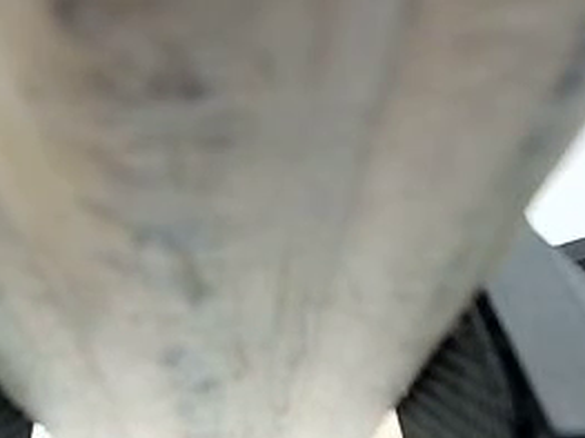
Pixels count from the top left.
Of the surface at 23,414 and the held leg @ 221,12, which lies nearer to the camera? The held leg @ 221,12.
Depth to the surface at 96,230, please. 0.051 meters.
What's the distance to the surface at 67,152 from the camera position? 0.044 meters.
What's the camera's distance to the surface at 328,185? 0.049 meters.
